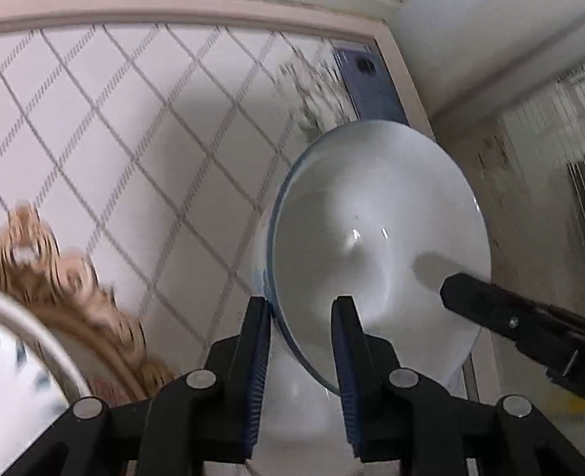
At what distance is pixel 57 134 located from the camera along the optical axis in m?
0.267

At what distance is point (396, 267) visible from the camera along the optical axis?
0.614 feet

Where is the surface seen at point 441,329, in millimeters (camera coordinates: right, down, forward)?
(72, 45, 169)

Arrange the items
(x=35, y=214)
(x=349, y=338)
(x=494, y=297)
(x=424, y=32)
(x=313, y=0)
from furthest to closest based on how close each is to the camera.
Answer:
(x=424, y=32) → (x=313, y=0) → (x=35, y=214) → (x=494, y=297) → (x=349, y=338)

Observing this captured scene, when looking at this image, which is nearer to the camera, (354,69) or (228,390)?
(228,390)

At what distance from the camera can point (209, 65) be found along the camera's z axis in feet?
1.128

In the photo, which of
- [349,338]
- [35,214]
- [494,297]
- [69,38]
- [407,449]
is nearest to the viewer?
[407,449]

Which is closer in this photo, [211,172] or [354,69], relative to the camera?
[211,172]

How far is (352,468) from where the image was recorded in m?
0.306

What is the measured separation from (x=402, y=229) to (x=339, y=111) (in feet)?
0.849

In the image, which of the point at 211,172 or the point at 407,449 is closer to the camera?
the point at 407,449

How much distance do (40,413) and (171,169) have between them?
22.4 cm

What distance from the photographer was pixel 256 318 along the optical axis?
0.375ft

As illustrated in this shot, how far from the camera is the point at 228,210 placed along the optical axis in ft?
1.054

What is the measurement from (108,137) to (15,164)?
88 mm

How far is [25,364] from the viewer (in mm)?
192

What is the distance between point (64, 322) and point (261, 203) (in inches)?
7.80

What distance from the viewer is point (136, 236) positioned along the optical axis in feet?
0.928

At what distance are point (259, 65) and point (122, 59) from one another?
0.479ft

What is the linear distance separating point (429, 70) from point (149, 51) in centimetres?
39.2

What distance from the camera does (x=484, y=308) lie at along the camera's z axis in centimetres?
15.2

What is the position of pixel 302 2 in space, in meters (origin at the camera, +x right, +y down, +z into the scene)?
(0.013, -0.303, 0.415)

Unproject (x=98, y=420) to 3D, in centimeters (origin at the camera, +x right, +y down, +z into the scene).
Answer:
(-4.2, 4.0, 6.6)
